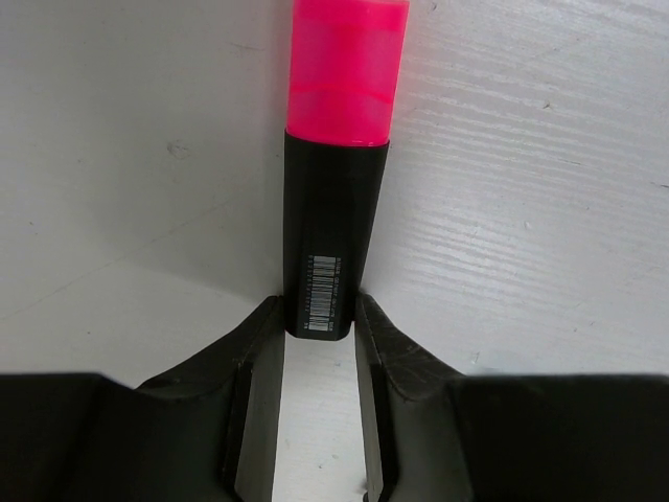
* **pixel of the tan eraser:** Not in this picture
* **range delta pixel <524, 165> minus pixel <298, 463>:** -89 mm
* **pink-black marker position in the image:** <337, 157>
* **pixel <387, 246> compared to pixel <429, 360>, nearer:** Pixel <429, 360>
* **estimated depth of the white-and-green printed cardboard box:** No white-and-green printed cardboard box in view
